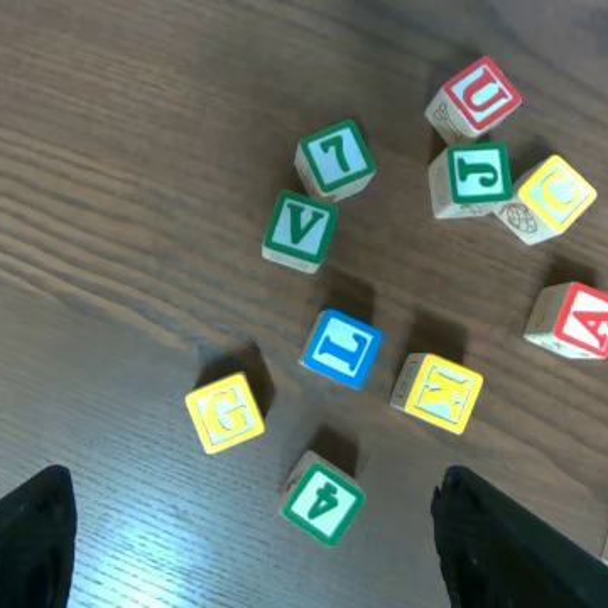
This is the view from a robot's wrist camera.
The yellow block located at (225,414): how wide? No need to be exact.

3 centimeters

